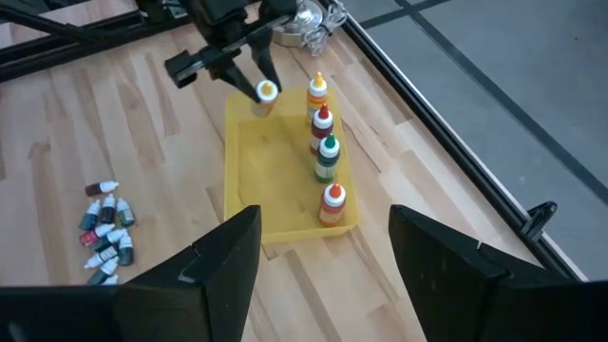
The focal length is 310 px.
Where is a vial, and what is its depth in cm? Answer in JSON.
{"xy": [91, 214], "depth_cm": 47.1}
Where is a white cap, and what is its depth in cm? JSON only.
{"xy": [108, 185], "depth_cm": 49.6}
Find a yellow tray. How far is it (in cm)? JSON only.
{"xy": [269, 180], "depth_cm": 51.8}
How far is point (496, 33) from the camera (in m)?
1.934
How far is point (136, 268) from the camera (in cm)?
44.9
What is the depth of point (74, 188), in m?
0.508
